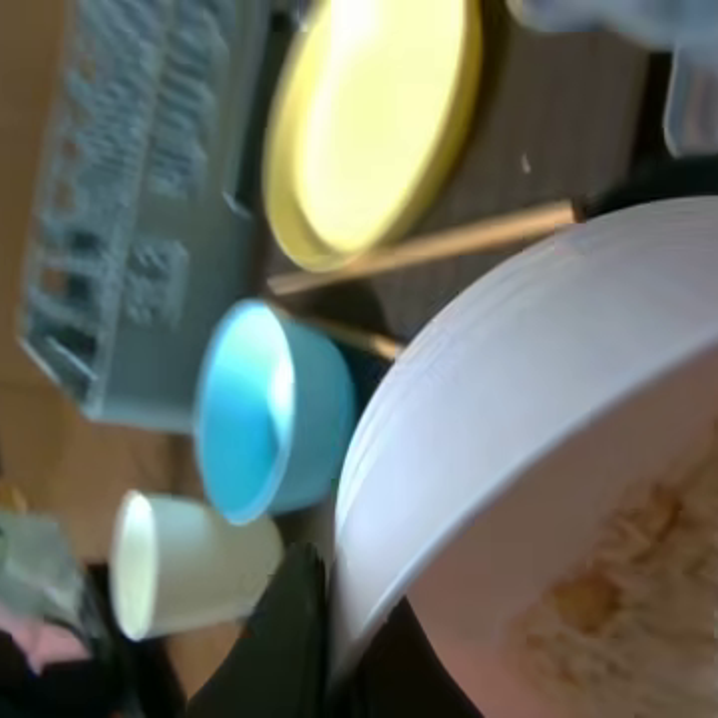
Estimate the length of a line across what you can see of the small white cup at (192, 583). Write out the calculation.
Real size ≈ 6.6 cm
Edges: (186, 628), (203, 505)
Apparent size = sqrt((203 - 186)^2 + (628 - 505)^2) = 124 px
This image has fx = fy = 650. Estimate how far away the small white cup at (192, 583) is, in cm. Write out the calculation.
Distance from the camera = focal length * real size / apparent size = 650 * 6.6 / 124 = 34.6 cm
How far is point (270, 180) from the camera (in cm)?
43.0
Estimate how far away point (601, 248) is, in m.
0.09
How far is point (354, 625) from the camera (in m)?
0.07
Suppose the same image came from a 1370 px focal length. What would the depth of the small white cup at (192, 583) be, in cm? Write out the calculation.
Distance from the camera = focal length * real size / apparent size = 1370 * 6.6 / 124 = 72.9 cm
